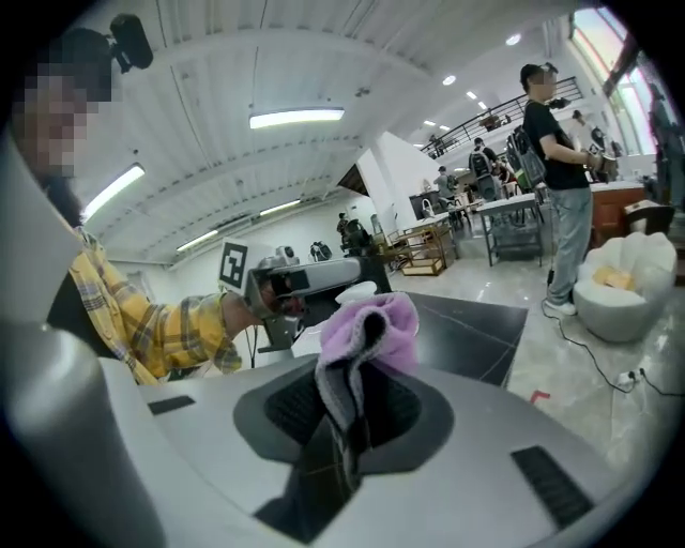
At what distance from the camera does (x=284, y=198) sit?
4.08m

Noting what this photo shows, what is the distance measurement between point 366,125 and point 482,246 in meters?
3.04

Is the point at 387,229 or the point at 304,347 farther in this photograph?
the point at 387,229

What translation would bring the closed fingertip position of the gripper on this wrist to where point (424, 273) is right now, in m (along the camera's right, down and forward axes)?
(1.235, -0.072, 2.288)

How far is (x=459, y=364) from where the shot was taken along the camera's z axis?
20.2 centimetres

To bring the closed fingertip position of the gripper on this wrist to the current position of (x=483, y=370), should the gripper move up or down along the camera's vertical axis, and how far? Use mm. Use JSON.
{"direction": "down", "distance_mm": 85}

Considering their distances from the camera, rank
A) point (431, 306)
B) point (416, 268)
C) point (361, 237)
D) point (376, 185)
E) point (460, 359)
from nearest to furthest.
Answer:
1. point (460, 359)
2. point (431, 306)
3. point (361, 237)
4. point (416, 268)
5. point (376, 185)

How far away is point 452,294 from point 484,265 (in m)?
0.79

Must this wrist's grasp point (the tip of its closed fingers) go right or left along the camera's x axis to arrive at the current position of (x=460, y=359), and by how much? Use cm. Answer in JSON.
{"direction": "right", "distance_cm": 19.1}

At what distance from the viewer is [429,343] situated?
0.28 meters

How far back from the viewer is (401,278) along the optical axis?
2.72 m

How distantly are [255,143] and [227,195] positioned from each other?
1544 mm

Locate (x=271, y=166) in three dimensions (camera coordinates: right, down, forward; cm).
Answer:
(-149.6, -216.7, 271.0)

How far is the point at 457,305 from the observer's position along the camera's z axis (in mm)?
338

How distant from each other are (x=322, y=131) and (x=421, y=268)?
291.8 centimetres

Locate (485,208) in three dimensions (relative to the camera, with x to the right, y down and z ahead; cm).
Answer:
(171.9, -82.3, 154.8)

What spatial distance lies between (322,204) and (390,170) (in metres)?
2.78

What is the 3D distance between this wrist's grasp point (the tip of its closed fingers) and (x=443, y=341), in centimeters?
25.7

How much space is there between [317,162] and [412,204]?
7.793 ft

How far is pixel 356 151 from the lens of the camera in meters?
3.13

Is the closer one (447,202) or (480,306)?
(480,306)

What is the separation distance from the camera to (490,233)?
1.78 m

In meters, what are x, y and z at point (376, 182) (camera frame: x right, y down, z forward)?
(0.724, -2.225, 3.557)

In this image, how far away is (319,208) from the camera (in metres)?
4.97

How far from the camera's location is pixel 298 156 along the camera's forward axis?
8.664 feet

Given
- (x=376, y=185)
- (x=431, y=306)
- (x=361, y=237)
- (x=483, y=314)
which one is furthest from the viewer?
(x=376, y=185)
